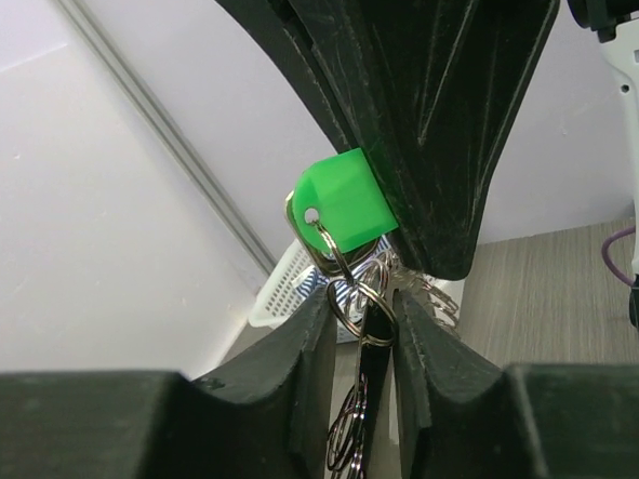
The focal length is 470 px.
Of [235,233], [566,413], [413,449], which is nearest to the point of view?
[566,413]

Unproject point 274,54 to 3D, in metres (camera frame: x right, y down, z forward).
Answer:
(-0.011, -0.047, 0.121)

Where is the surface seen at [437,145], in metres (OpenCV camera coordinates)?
(0.028, -0.023, 0.110)

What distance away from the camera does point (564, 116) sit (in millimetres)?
608

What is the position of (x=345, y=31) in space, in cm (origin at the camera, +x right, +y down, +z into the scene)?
(0.6, -4.3, 9.7)

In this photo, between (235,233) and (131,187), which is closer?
(131,187)

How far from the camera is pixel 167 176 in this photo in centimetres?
91.8

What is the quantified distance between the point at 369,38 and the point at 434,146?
2.9 centimetres

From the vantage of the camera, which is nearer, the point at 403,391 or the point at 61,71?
the point at 403,391

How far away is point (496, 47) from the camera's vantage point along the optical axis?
0.114m

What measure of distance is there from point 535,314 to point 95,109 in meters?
0.772

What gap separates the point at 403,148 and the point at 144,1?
81.8cm

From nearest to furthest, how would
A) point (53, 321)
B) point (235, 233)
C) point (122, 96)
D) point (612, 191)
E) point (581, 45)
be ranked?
1. point (581, 45)
2. point (612, 191)
3. point (53, 321)
4. point (122, 96)
5. point (235, 233)

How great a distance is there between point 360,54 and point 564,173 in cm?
66.7

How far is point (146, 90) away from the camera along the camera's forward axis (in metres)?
0.889

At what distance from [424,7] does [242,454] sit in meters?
0.096

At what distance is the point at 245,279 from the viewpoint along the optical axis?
1.024 m

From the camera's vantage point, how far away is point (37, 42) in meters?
0.779

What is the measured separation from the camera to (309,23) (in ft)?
0.339

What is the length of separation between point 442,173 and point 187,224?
2.862ft

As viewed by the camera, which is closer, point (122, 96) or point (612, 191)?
point (612, 191)

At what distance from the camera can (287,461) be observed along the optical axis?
0.065 meters

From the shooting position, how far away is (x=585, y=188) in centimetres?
65.8
